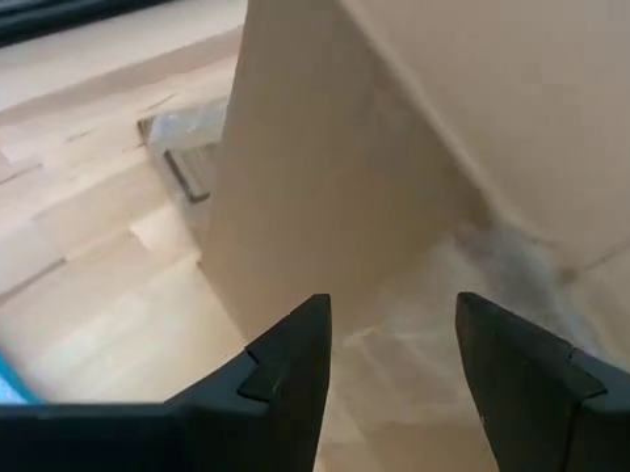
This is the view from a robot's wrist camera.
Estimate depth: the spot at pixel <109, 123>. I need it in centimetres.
Close to 37.8 centimetres.
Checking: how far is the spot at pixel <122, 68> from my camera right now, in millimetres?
I'd estimate 406 millimetres.
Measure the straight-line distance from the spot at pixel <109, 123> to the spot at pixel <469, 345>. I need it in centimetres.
Estimated: 37.4 centimetres.
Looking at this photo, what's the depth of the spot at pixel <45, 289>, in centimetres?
Around 31.0 centimetres.
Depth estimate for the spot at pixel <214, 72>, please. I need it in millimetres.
It's about 438 millimetres away.
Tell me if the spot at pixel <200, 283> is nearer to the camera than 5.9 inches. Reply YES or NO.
NO
